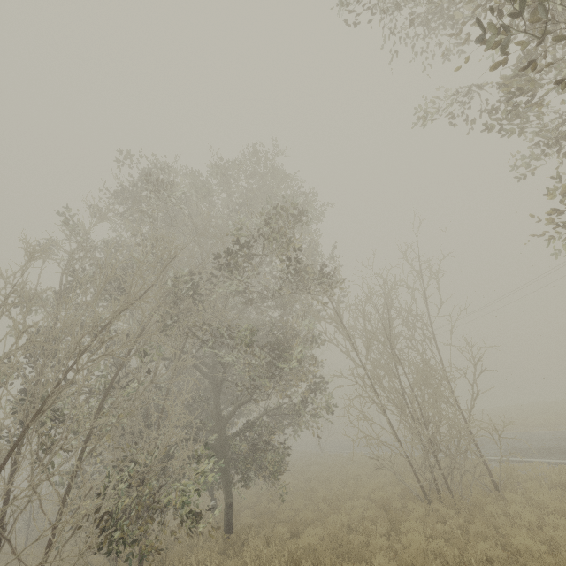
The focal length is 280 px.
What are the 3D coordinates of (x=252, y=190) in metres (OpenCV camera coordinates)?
(-1.55, -4.69, 14.37)

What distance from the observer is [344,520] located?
9844 mm

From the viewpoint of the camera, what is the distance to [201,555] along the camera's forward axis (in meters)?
9.12

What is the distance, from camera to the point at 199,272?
379 inches

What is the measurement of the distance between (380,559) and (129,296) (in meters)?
9.19

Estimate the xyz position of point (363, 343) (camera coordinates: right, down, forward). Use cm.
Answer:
(336, 252, 1175)

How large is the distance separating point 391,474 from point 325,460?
13.6m

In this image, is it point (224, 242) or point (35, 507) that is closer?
point (224, 242)

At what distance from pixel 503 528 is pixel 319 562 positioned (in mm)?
5196

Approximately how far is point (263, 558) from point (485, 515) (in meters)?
6.69

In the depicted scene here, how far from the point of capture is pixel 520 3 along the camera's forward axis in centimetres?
301

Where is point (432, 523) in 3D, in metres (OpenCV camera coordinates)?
(4.56, 7.34, 8.62)

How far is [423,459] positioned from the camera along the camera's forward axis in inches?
407

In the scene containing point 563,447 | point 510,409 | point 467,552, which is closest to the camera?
point 467,552

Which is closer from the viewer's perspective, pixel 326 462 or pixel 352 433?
pixel 326 462

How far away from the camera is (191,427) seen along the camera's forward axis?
1255 centimetres

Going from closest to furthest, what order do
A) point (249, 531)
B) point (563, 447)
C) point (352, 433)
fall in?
point (249, 531) < point (563, 447) < point (352, 433)

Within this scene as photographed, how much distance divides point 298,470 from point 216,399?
14425 mm

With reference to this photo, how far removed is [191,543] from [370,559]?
6.97 meters

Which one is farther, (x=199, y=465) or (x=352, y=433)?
(x=352, y=433)

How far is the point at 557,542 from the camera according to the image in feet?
21.5

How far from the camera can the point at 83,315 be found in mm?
8586

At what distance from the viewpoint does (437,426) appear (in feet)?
35.2
